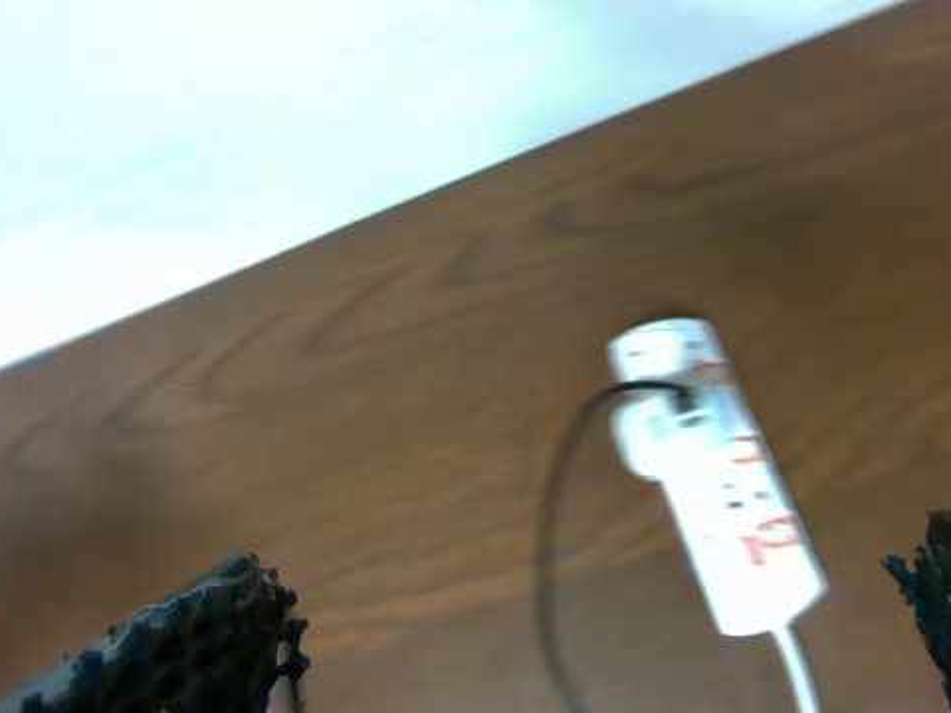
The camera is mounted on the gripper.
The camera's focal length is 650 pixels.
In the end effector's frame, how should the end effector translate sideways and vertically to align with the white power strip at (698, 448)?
right: 2.9 in, down: 5.4 in
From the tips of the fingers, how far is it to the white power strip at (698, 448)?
~11.6 in
